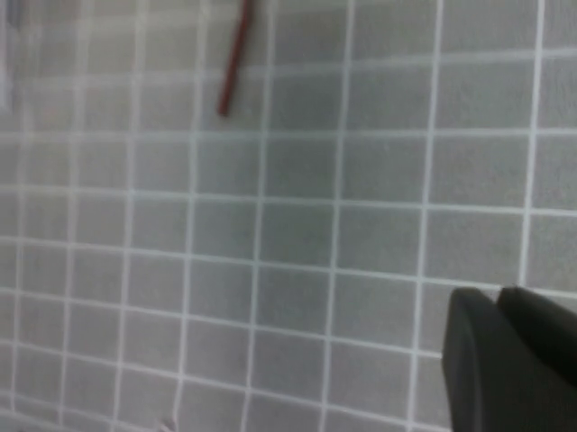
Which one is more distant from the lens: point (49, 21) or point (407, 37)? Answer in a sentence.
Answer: Given point (49, 21) and point (407, 37), the farther one from the lens is point (49, 21).
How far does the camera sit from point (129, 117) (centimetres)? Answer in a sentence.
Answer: Point (129, 117) sits 37.2 centimeters from the camera.
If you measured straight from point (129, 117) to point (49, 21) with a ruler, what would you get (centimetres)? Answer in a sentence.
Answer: distance from point (129, 117) to point (49, 21) is roughly 10.6 centimeters
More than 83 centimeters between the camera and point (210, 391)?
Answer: No
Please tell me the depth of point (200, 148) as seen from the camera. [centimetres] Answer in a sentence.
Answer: The scene depth at point (200, 148) is 34.8 centimeters.
